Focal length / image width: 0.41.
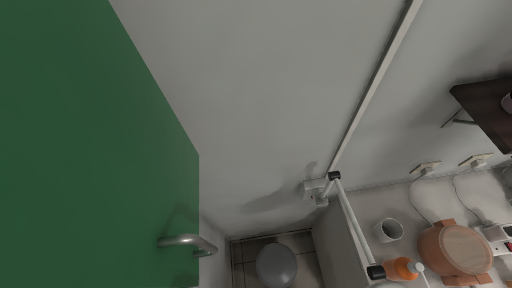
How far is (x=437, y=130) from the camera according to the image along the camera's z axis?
2.124 ft

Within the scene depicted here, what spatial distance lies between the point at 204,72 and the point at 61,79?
0.829 ft

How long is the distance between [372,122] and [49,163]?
610mm

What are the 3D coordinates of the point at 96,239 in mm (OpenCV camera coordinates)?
(-99, 59, 136)

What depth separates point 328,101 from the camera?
1.545 ft

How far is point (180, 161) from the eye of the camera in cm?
31.2

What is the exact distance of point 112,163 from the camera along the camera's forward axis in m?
0.163

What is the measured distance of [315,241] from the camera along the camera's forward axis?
1632 millimetres

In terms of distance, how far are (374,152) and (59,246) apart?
0.775 meters

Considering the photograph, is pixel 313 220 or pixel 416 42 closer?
pixel 416 42

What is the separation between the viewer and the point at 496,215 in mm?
922

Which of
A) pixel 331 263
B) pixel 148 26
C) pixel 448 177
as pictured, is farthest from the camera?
pixel 331 263

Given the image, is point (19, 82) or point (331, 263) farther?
point (331, 263)

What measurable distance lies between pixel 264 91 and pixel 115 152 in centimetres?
30.1

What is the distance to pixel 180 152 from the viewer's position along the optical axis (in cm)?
31.7

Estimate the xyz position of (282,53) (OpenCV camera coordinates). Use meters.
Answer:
(0.043, -0.147, 0.356)

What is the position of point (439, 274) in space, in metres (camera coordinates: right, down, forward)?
(0.684, 0.486, 0.817)

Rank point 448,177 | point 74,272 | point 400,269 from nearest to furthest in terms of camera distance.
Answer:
1. point 74,272
2. point 400,269
3. point 448,177

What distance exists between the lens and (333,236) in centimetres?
117.5

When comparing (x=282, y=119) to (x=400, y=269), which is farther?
(x=400, y=269)

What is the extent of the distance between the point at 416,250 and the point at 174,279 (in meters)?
1.007

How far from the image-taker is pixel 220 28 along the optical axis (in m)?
0.308

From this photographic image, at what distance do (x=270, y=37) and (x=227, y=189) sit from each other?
0.594 meters
